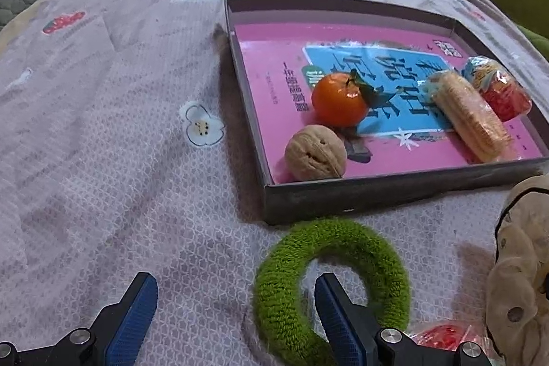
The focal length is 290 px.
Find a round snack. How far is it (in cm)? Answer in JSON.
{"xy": [315, 153], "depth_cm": 14.2}
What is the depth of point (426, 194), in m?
0.15
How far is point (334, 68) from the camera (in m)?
0.22
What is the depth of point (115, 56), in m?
0.24
